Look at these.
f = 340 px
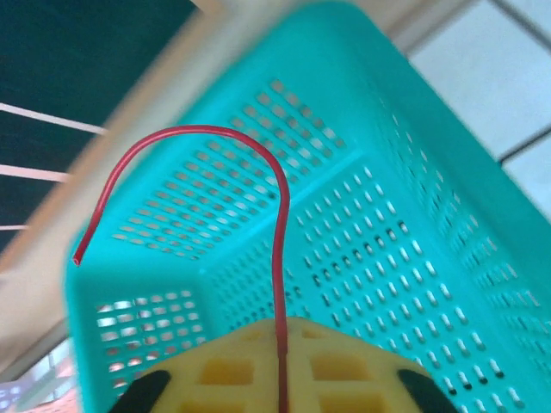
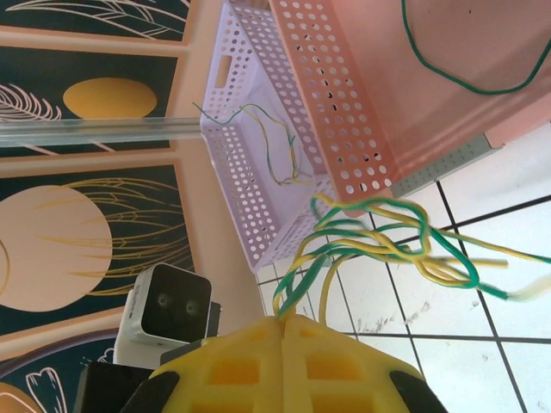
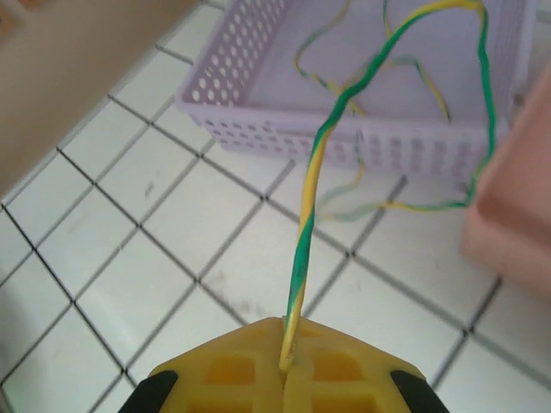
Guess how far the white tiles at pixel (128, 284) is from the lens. 33.5 centimeters
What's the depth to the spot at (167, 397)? 5.6 centimeters
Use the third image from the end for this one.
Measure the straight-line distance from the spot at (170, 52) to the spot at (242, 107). 6.3 centimeters
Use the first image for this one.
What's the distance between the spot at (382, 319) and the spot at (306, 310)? 5.7 centimeters
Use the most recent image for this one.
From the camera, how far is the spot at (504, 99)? 23.5 centimeters
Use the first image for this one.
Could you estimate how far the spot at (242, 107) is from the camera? 19.3 centimeters
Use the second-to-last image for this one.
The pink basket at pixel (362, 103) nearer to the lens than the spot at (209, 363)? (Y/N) N
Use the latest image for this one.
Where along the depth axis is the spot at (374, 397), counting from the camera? 5.7 centimeters
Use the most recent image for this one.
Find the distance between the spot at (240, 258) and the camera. 31.2 centimeters
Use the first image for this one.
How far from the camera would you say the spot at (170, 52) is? 20.9 centimeters
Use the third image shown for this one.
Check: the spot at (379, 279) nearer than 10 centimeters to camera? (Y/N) N
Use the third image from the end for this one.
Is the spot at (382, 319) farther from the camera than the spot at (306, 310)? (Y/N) N
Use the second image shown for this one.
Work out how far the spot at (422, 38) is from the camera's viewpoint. 30.2 centimeters
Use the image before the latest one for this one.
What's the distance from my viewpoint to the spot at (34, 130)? 71.4 centimeters
